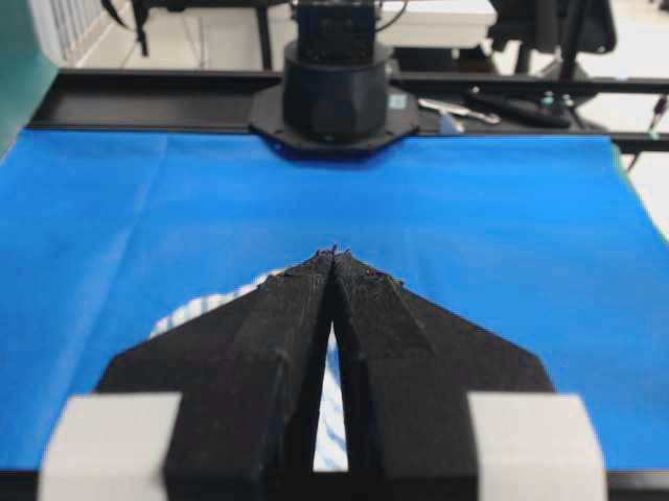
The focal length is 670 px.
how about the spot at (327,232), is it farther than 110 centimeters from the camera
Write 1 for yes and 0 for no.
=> 0
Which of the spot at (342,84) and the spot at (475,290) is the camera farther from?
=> The spot at (342,84) is further away.
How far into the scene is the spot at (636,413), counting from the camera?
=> 46.8 centimeters, roughly.
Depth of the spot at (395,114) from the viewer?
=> Estimated at 85.1 centimeters.
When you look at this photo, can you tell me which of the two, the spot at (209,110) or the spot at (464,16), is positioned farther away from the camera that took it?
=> The spot at (464,16), I'd say.
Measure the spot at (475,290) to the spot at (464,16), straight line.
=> Straight line: 113.4 centimeters.
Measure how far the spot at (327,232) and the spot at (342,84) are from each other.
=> They're about 20.7 centimeters apart.
